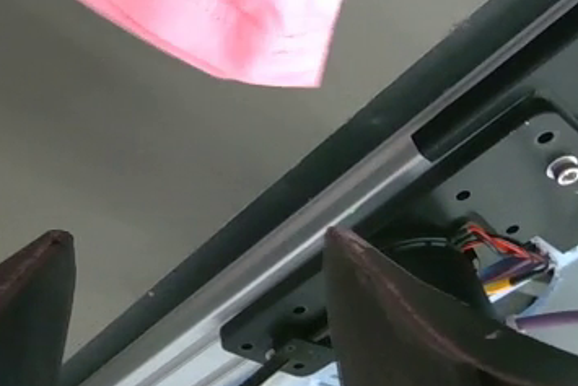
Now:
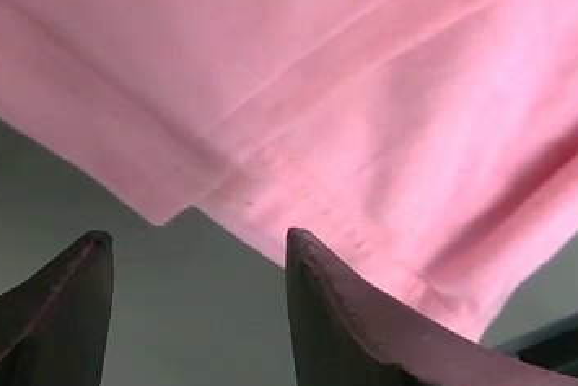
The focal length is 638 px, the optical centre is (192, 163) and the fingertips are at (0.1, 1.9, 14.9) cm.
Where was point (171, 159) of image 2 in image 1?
out of view
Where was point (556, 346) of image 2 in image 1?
[448, 114]
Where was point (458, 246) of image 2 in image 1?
out of view
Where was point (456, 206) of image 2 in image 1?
out of view
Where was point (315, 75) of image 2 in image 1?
out of view
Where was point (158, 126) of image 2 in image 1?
out of view
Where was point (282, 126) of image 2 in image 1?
out of view
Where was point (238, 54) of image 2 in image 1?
out of view
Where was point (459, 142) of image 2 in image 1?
out of view
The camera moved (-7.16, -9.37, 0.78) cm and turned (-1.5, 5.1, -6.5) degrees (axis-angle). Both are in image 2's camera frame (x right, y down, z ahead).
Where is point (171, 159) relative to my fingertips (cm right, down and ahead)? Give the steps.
Match in image 1: out of view, so can't triangulate
Depth ≈ 15.9 cm
Right of the camera = (x - centre x) · depth / focal length = (171 - 192) · 15.9 / 638 = -0.5 cm
Down from the camera = (y - centre y) · depth / focal length = (159 - 163) · 15.9 / 638 = -0.1 cm
Offset = (right, down, depth) - fingertips = (-0.5, -0.1, 15.9) - (0.1, 1.9, 14.9) = (-0.6, -2.0, 1.0) cm
If I closed now, would that point be between the fingertips? no
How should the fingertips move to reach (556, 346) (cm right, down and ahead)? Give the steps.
Match in image 1: (448, 114)
Lens distortion: small
With the camera's turn undone = (448, 114) rotated by (1.5, -5.1, 6.5) degrees = (389, 124)
Disparity in y = 124 - 346 = -222 px
Pixels from centre = 124 - 163 = -39 px
Depth = (focal length · move down - pixels from centre · move ahead) / disparity = (638 · (-9.37) - (-39) · 0.78) / (-222) = (-5978.06 - (-30.42)) / (-222) = -5947.64 / (-222) = 26.8 cm
Right of the camera ≈ 15.5 cm
Down from the camera ≈ 7.7 cm
Offset = (right, down, depth) - fingertips = (15.5, 7.7, 26.8) - (0.1, 1.9, 14.9) = (15.4, 5.8, 11.9) cm
If I closed now, would that point be between the fingertips? no
